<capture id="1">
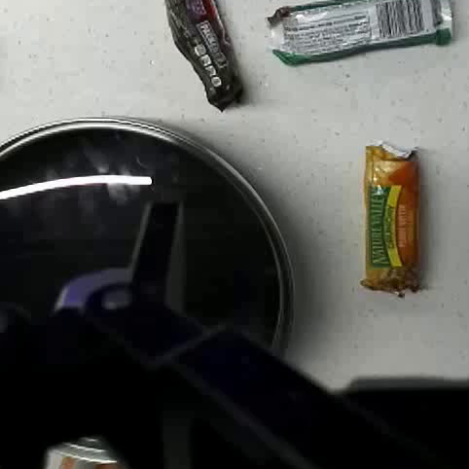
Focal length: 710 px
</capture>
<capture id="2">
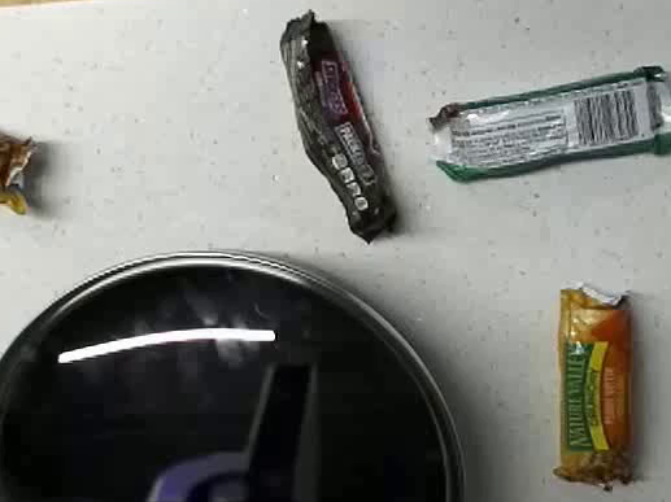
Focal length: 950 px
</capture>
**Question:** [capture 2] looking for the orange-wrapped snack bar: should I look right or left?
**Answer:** right

